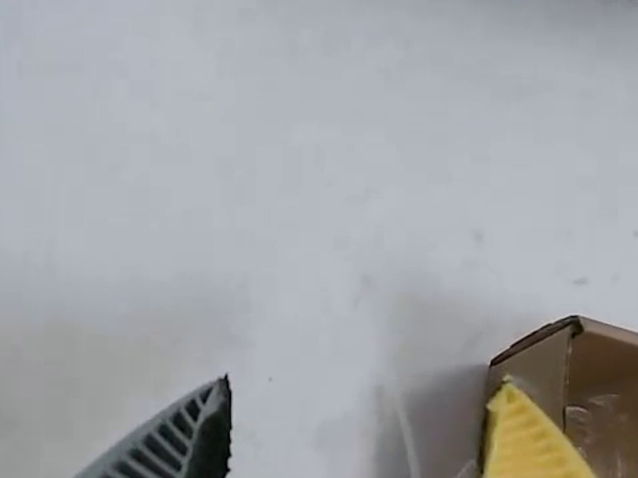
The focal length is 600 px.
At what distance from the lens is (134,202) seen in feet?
0.617

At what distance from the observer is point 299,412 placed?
18.3 cm

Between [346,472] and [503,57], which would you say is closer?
[346,472]

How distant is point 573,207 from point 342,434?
125 mm

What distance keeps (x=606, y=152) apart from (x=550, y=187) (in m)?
0.033

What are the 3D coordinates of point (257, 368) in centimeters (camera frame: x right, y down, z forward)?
(-1.9, 4.0, 18.4)

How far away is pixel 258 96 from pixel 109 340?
0.098 m

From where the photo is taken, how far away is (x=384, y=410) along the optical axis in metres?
0.192

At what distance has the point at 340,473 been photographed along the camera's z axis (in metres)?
0.182

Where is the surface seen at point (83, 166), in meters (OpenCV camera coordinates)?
(-0.074, -0.023, 0.187)

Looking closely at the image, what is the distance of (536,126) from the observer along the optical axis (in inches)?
9.67

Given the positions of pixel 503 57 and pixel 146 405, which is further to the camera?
pixel 503 57

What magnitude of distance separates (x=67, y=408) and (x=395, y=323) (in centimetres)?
10.5

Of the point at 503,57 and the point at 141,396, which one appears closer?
the point at 141,396

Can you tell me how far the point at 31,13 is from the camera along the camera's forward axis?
0.197 meters

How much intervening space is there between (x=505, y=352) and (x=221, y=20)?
149mm

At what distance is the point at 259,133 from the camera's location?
0.208 m

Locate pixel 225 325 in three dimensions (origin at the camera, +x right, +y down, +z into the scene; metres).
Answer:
(-0.029, 0.027, 0.185)

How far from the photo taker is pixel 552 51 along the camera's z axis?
261 millimetres

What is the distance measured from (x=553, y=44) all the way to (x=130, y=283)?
7.75 inches

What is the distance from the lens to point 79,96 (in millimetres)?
193
